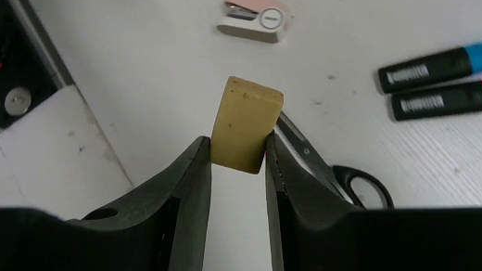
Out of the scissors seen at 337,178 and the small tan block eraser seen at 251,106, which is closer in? the small tan block eraser
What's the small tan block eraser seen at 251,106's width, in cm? 2.1 cm
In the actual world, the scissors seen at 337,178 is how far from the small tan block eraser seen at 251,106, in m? 0.194 m
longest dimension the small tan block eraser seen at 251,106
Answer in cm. 3.5 cm
